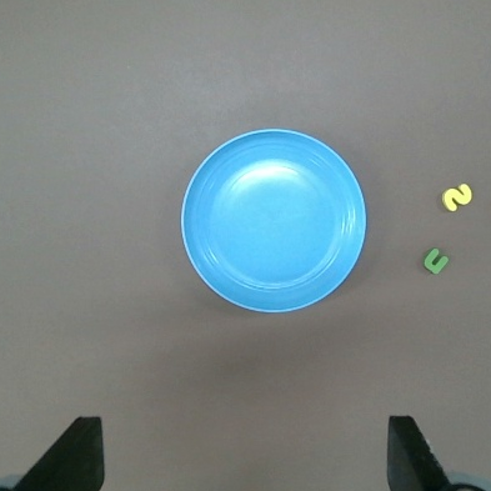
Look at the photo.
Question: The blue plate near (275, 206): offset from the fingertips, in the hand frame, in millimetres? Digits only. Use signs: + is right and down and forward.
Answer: [7, -70, 379]

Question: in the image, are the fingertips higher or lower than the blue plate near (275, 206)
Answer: lower

